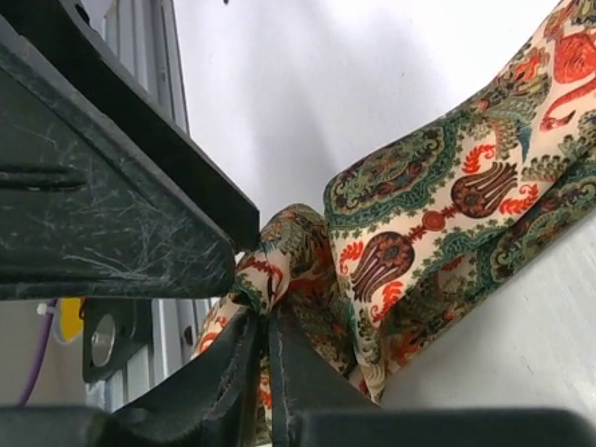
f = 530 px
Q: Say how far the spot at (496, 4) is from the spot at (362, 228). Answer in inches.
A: 3.3 inches
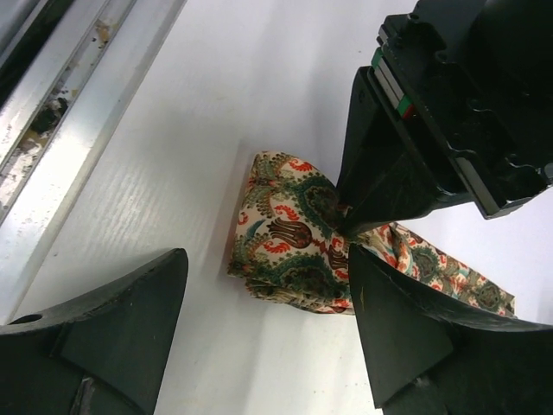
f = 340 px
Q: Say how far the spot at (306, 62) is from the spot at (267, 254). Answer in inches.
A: 5.1 inches
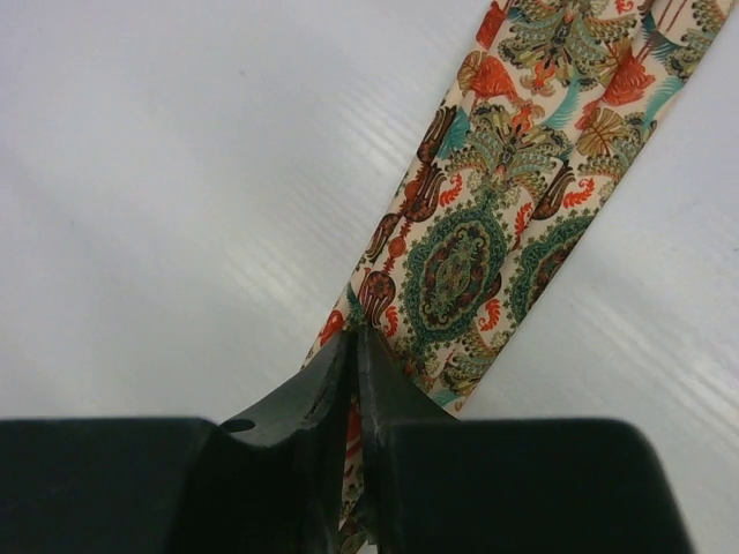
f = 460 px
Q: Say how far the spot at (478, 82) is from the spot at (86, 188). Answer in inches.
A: 5.9 inches
